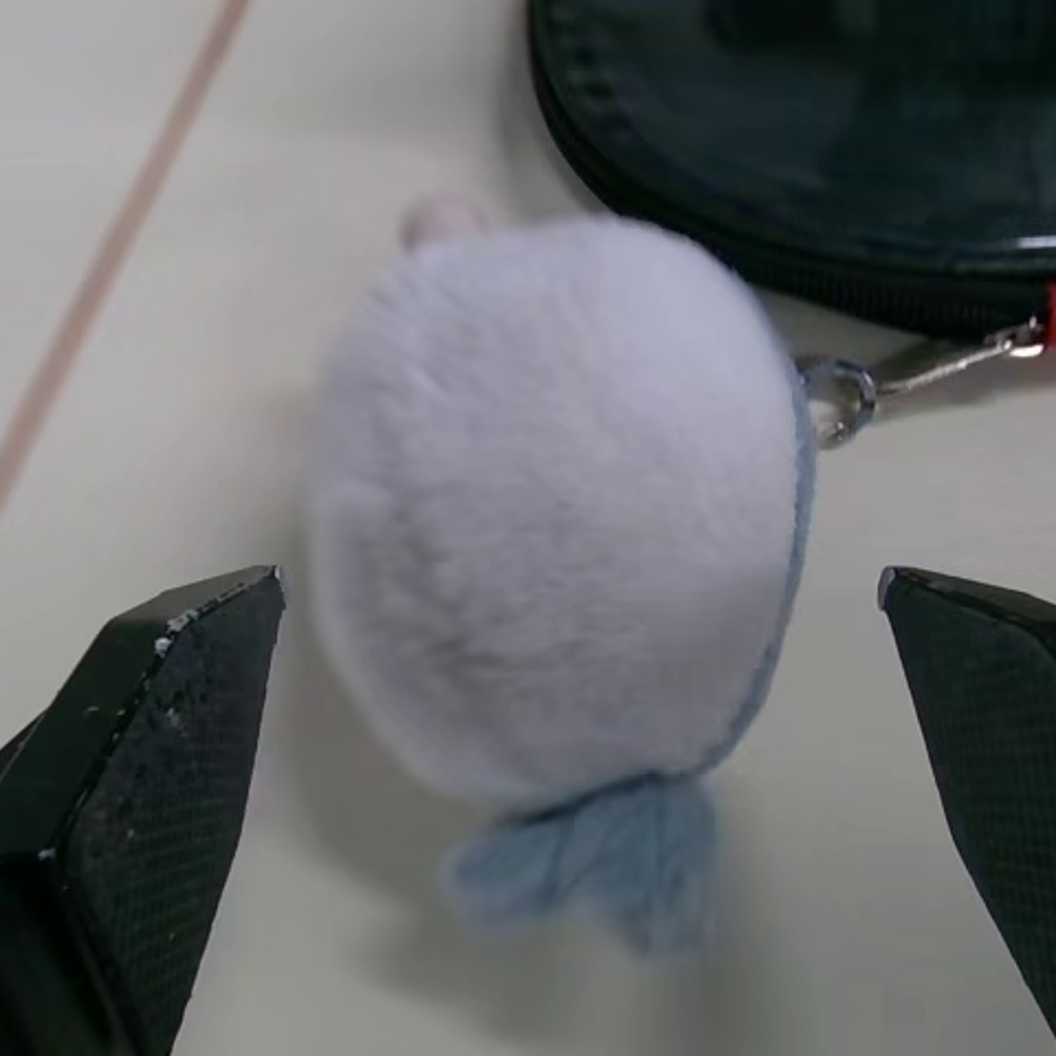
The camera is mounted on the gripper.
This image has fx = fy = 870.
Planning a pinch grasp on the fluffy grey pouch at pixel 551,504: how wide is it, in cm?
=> About 5.8 centimetres.
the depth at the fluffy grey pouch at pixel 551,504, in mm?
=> Close to 95 millimetres.
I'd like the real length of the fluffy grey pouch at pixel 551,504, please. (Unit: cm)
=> Maybe 9.1 centimetres.
